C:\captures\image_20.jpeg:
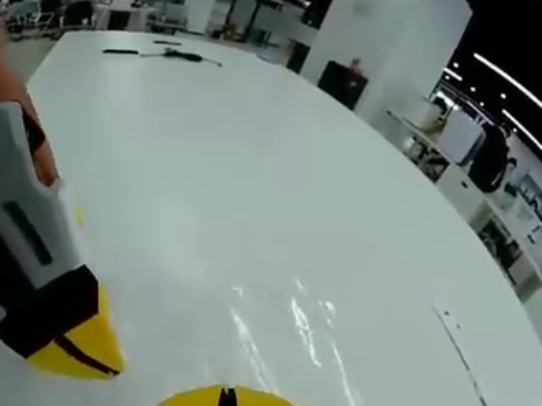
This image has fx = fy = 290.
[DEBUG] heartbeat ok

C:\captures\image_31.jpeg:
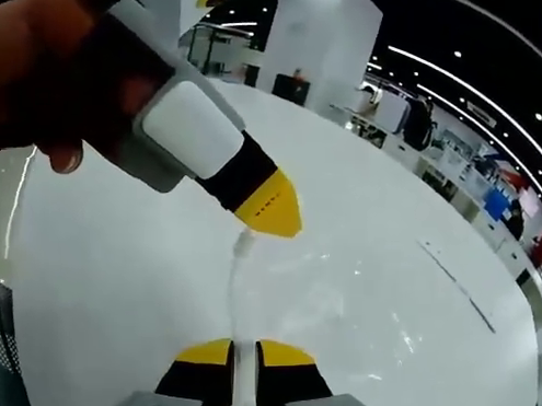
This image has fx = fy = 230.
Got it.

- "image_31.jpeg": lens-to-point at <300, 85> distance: 2.20 m
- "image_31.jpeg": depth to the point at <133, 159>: 0.07 m
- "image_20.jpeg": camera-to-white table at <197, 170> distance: 0.38 m
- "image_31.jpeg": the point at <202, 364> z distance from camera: 0.07 m
